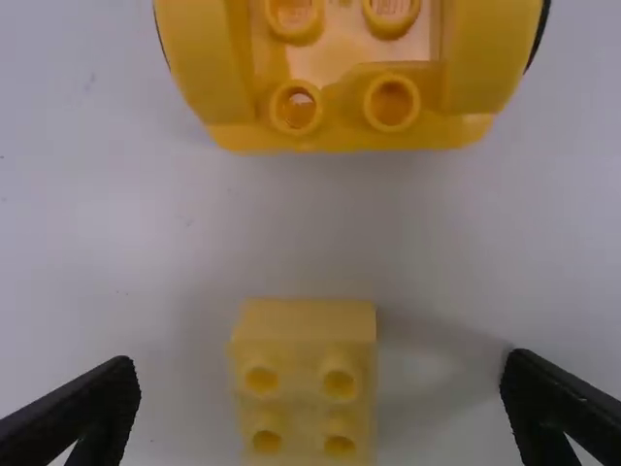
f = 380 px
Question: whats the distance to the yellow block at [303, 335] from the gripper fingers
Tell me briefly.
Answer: From the end effector fingertips to the yellow block at [303, 335] it is 1.8 centimeters.

